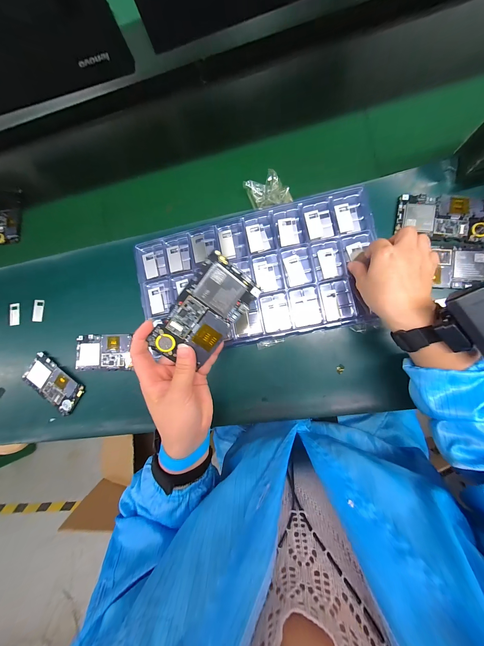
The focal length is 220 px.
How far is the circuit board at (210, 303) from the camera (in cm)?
23.8
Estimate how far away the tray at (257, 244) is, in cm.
35.9
